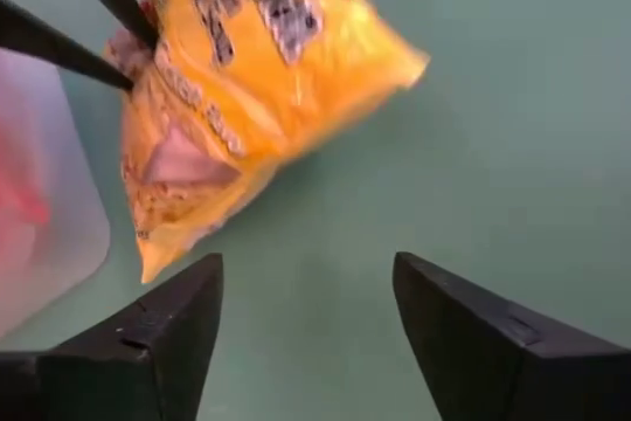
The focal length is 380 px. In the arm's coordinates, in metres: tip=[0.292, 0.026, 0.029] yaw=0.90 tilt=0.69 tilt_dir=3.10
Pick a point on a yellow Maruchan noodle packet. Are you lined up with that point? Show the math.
Yellow Maruchan noodle packet: at (267, 70)
Going straight down, the gripper lands at: (352, 277)
Offset right in the image ≈ -0.008 m
Offset up in the image ≈ 0.057 m
Image right, in the arm's axes = (cos(yaw), sin(yaw)) = (cos(0.90), sin(0.90)) = (0.622, 0.783)
Image up, in the arm's axes = (-sin(yaw), cos(yaw)) = (-0.783, 0.622)
Move = offset right · image right + offset up · image up = -0.008 · (0.622, 0.783) + 0.057 · (-0.783, 0.622) = (-0.050, 0.029) m
Goal = tip + move = (0.292, 0.026) + (-0.050, 0.029) = (0.242, 0.055) m
Distance to move = √((-0.050)² + 0.029²) = 0.058 m
Lined up (within 0.02 m)? 0.058 ≥ 0.02, so no
